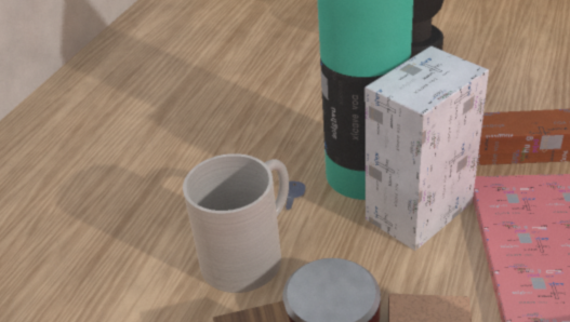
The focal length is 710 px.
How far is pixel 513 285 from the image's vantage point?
2.078ft

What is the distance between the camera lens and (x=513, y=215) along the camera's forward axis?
0.701 metres

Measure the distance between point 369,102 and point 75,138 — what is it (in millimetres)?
415

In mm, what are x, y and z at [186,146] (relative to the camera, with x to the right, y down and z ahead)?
(-118, -17, 849)

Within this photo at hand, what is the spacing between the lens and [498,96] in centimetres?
88.1

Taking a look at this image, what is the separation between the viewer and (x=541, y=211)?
70.3 centimetres

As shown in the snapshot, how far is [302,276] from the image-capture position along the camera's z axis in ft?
2.073

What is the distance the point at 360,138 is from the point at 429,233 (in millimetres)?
116

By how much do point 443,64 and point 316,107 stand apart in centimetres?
26.9

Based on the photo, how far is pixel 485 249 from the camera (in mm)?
683

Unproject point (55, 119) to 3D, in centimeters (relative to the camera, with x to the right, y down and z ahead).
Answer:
(-29.4, -5.4, 91.4)

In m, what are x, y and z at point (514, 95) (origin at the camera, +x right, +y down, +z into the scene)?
(0.286, -0.081, 0.880)

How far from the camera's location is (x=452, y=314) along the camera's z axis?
1.973ft

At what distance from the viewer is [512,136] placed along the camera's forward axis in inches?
29.76

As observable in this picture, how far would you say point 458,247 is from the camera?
691 mm

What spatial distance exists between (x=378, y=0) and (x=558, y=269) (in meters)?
0.293
